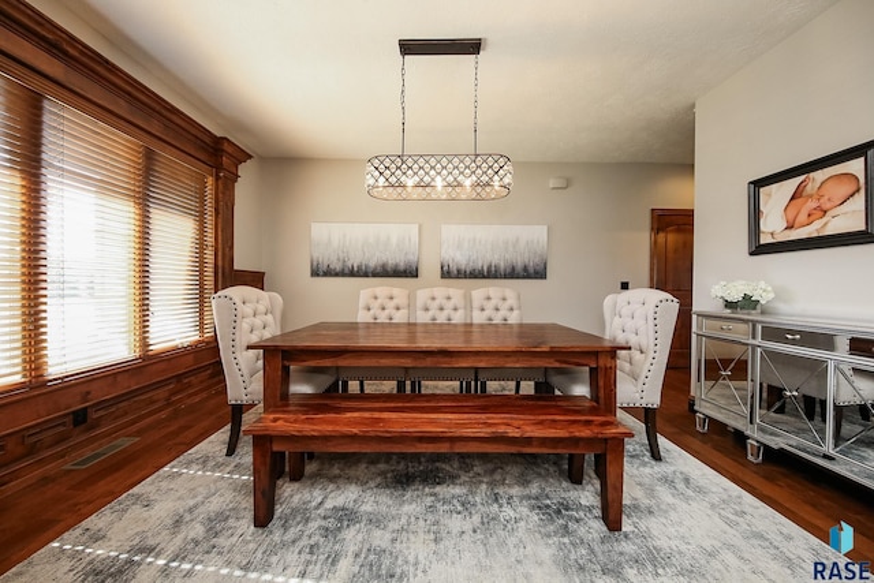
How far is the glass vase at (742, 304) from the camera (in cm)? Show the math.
Endpoints: (722, 303), (762, 304)
Physical size ≈ 26.2 cm
Size in pixels = sqrt((762 - 722)^2 + (304 - 303)^2) = 40 px
Focal length ≈ 360 px
Depth = focal length * physical size / size in pixels = 360 * 26.2 / 40 = 235.8 cm
